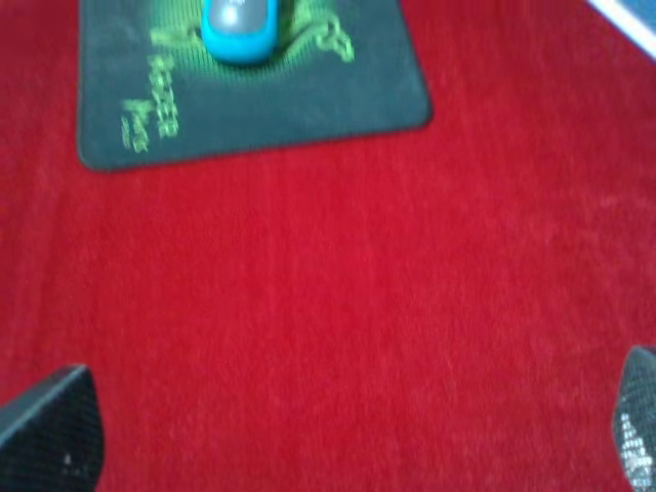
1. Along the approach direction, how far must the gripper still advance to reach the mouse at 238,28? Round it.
approximately 0.36m
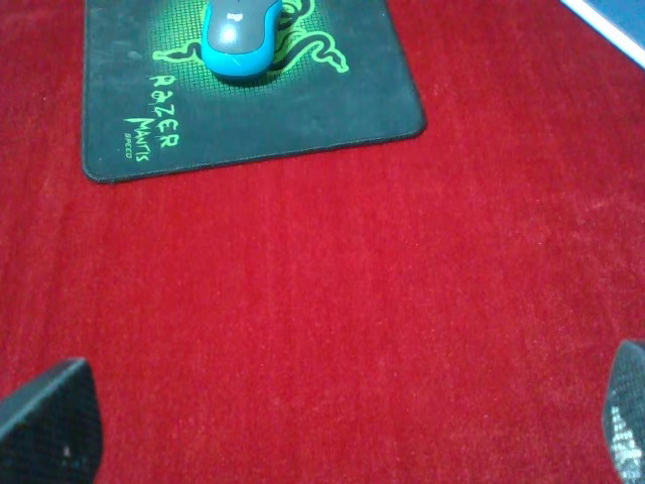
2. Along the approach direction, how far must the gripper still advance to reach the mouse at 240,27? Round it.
approximately 0.37m
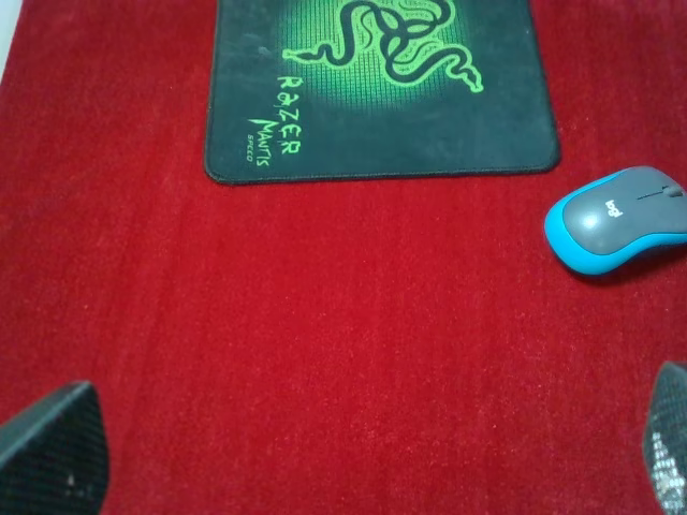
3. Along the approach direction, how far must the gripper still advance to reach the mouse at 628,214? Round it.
approximately 0.27m
